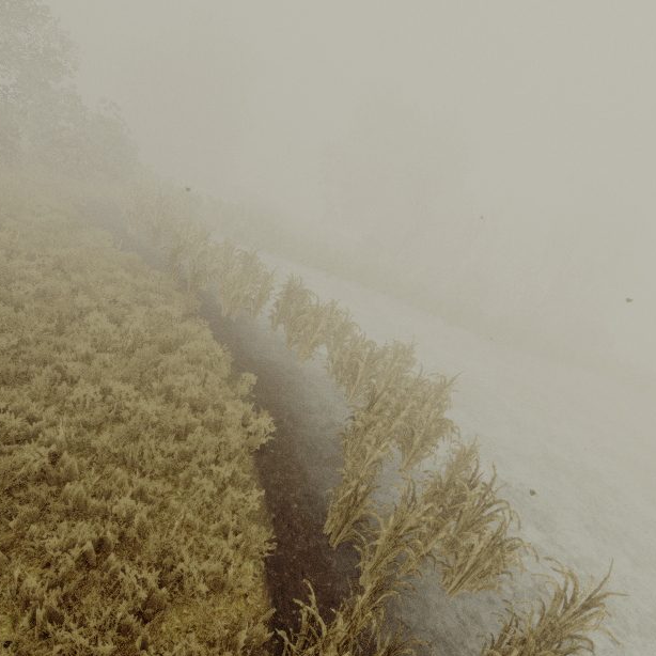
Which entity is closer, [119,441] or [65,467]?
[65,467]

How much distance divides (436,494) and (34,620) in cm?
572

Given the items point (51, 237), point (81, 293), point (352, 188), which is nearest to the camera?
point (81, 293)

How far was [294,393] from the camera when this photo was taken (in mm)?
8990

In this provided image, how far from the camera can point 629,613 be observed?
22.3 feet

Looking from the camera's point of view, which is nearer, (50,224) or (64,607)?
(64,607)

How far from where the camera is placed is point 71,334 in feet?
23.3

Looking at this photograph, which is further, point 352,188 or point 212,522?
point 352,188

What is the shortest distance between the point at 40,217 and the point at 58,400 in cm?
1028

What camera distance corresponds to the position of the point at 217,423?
22.2 ft

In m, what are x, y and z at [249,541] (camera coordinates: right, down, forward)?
(-1.08, 2.94, 4.66)

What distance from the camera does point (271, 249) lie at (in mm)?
25010

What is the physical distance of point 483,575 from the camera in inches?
216

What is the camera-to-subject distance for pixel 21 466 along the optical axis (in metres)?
4.42

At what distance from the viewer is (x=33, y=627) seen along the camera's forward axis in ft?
10.9

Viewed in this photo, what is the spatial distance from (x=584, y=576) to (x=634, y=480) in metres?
8.74

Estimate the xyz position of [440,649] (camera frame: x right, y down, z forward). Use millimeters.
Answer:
(1563, 4462, 4683)

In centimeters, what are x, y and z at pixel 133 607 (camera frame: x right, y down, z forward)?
(-211, 302, 363)

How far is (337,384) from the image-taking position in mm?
10085

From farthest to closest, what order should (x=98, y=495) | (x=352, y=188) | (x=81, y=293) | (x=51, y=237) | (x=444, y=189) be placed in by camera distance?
(x=444, y=189), (x=352, y=188), (x=51, y=237), (x=81, y=293), (x=98, y=495)

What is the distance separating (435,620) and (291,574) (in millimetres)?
2304
